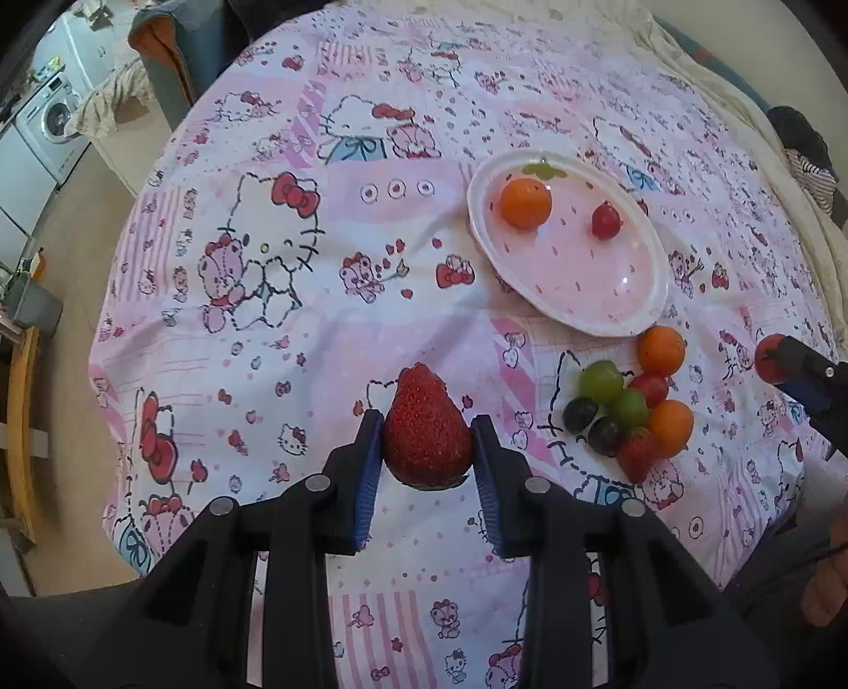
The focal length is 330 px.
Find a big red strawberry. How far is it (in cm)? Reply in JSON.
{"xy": [427, 430], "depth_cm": 10.7}
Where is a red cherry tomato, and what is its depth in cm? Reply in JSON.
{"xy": [606, 221], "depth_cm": 25.6}
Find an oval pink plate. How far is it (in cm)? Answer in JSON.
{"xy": [636, 313], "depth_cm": 22.9}
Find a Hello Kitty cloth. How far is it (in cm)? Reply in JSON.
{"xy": [265, 297], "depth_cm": 21.3}
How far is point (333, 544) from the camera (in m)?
0.06
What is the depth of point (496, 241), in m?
0.24
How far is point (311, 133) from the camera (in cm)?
24.6
